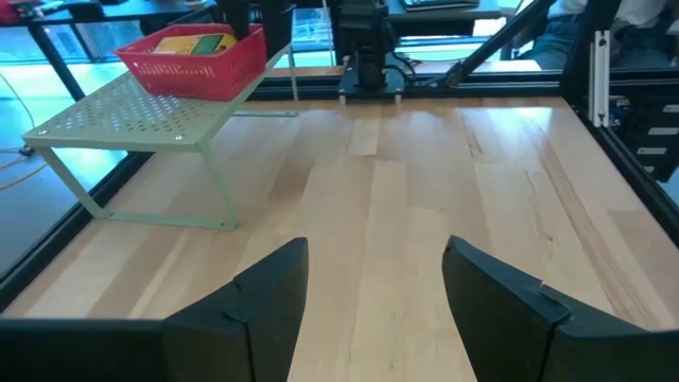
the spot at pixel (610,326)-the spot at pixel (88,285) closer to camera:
the spot at pixel (610,326)
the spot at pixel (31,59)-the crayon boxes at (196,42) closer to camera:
the crayon boxes at (196,42)
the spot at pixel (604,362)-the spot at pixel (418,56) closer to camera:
the spot at pixel (604,362)
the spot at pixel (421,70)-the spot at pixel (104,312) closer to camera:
the spot at pixel (104,312)
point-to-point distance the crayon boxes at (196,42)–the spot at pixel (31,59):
404 centimeters
